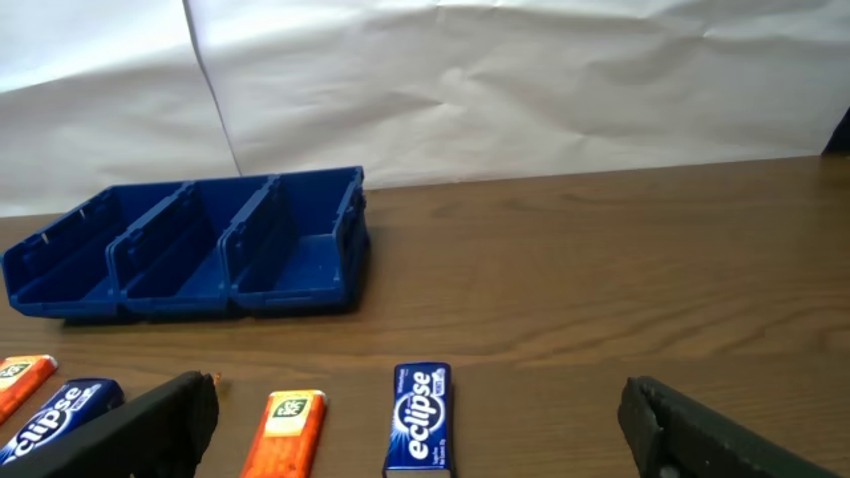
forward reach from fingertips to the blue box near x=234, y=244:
25.5 centimeters
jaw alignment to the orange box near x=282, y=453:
left: 8.6 centimeters, then down: 16.0 centimeters
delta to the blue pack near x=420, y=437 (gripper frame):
left: 0.3 centimeters, then down: 14.5 centimeters, then forward: 9.5 centimeters
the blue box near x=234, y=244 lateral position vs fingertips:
left: 16.8 centimeters
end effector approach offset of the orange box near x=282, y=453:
9.4 centimeters
